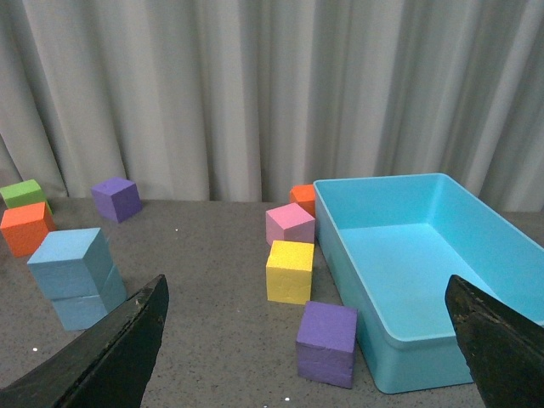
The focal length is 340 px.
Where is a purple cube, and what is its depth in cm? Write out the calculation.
Position in the image: (326, 342)
Endpoints: (322, 382), (328, 304)
Span in pixels = sqrt((328 - 322)^2 + (382 - 304)^2) = 78 px
Real span ≈ 8.0 cm
Depth = focal length * real span / span in pixels = 340 * 8.0 / 78 = 34.9 cm
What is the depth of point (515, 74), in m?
0.570
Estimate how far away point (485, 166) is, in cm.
65.8
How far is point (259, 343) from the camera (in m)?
0.409
